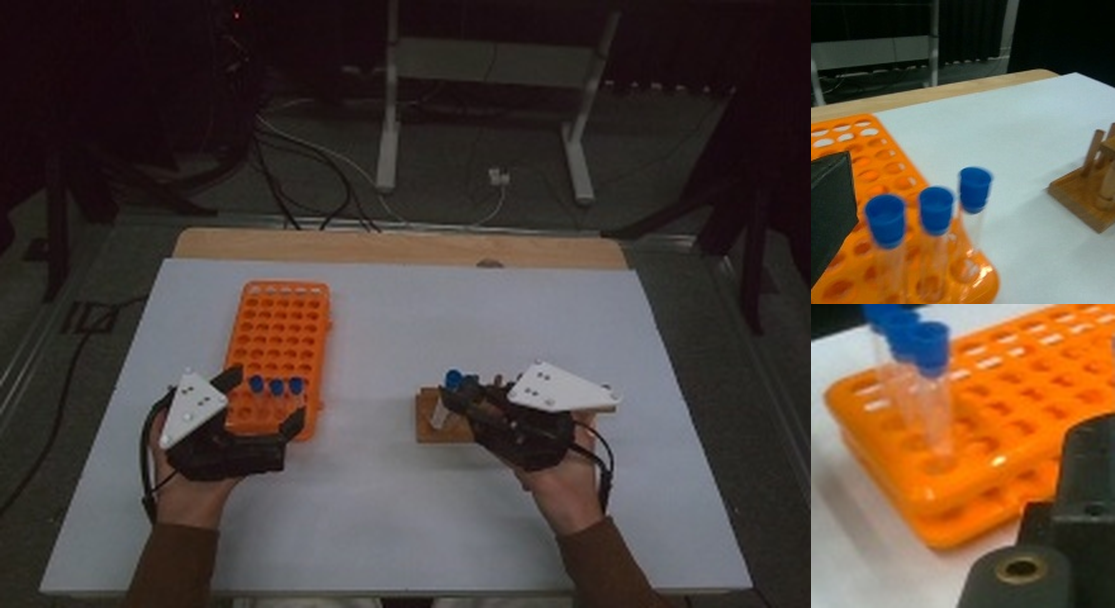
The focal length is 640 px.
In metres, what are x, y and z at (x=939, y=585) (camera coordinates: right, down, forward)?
(-0.009, 0.061, 0.315)

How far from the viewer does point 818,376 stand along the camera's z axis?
0.490 metres

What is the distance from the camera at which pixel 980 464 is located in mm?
304

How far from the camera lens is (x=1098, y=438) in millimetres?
90

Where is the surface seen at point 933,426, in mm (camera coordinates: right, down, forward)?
(-11, -13, 294)

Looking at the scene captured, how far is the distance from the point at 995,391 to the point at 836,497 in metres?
0.107

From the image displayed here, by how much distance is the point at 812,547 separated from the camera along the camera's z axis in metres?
0.350

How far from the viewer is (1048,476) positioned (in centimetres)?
32.9

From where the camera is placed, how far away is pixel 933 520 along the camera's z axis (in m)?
0.316

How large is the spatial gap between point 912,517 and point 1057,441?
7.8cm

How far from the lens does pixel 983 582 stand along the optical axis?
6.8cm

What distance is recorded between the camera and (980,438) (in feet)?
1.060

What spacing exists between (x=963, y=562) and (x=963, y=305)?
0.986ft

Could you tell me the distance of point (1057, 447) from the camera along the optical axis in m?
0.315

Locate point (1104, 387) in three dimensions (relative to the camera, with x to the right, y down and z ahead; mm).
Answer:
(77, -37, 341)

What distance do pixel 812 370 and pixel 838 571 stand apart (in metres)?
0.210
